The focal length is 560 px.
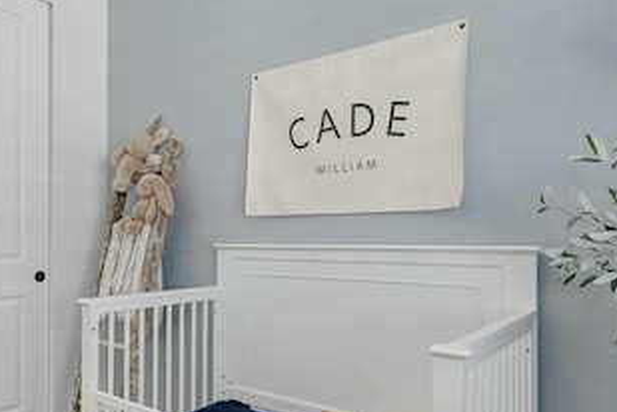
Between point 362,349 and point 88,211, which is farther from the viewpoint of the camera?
point 88,211

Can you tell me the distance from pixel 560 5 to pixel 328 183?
0.88 meters

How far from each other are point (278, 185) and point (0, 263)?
1.35 meters

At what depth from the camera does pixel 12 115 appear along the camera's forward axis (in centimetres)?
254

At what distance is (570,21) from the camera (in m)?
1.70

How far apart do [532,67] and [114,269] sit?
1878 millimetres

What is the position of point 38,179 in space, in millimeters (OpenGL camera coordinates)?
(-1306, 126, -2626)

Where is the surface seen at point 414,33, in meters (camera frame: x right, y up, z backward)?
(0.34, 0.56, -1.94)

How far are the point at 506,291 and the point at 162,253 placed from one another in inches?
60.4

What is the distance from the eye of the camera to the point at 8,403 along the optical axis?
2.45 m

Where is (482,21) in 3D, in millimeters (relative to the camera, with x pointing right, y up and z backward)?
(521, 557, -1827)

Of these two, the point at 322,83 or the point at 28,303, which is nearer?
the point at 322,83

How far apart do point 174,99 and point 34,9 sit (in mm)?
814

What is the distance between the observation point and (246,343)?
2242mm

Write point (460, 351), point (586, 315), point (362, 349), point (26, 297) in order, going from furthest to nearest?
point (26, 297) → point (362, 349) → point (586, 315) → point (460, 351)

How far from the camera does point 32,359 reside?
2.55 meters

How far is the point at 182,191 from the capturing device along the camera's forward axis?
2.58m

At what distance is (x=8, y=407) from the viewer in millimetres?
2448

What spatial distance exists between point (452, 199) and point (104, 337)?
5.54 ft

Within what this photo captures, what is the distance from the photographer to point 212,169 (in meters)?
2.48

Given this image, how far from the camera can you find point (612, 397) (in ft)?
5.16

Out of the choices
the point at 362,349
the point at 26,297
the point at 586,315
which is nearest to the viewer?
the point at 586,315

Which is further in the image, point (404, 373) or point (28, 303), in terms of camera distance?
point (28, 303)
